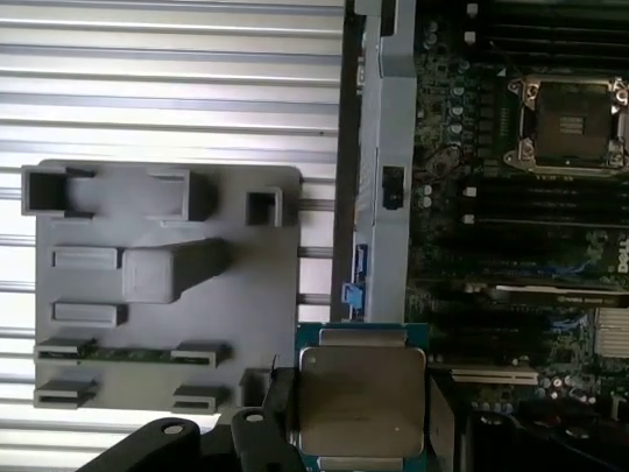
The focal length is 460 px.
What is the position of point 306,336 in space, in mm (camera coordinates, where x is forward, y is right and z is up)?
(159, -3, -35)

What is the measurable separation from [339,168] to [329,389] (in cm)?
23.4

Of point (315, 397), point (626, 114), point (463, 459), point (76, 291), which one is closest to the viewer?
point (463, 459)

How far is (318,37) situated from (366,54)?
2.96 inches

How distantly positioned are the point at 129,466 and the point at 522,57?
0.376m

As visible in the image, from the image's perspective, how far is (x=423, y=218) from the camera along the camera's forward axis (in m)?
0.360

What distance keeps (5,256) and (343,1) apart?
0.355 m

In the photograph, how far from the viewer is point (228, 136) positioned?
1.259ft

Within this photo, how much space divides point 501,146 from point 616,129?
3.50 inches

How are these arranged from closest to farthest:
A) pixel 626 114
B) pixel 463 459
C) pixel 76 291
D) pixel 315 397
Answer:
pixel 463 459 → pixel 315 397 → pixel 626 114 → pixel 76 291

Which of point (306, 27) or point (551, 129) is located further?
point (306, 27)

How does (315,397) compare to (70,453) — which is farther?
(70,453)

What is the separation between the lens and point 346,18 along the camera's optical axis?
350 mm

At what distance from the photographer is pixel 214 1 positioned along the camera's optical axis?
380mm

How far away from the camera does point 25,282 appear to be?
0.395 meters

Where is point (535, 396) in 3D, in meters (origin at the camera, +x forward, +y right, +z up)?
(0.355, 0.175, -0.127)

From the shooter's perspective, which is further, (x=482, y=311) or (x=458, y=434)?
(x=482, y=311)

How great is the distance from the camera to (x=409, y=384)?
0.505 ft

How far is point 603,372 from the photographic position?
1.180 ft

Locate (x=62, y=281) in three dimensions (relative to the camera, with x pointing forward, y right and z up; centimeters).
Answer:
(38.5, -21.0, -3.8)

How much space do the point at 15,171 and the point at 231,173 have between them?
0.605 feet

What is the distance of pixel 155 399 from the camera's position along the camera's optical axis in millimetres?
389

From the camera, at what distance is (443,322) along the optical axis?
36.2 cm
